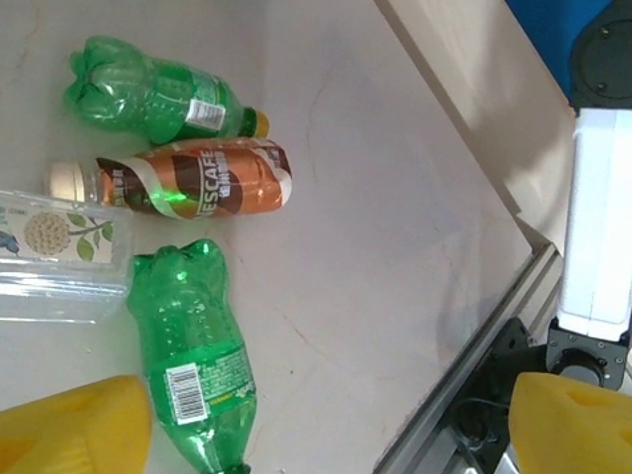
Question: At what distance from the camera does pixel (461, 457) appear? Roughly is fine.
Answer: 0.48 m

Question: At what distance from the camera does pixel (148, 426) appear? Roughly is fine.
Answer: 0.10 m

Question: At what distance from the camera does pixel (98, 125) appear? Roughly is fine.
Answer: 0.34 m

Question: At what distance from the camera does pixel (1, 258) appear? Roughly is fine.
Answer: 0.25 m

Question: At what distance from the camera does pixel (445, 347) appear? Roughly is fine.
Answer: 0.53 m

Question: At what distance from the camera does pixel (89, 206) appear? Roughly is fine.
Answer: 0.29 m

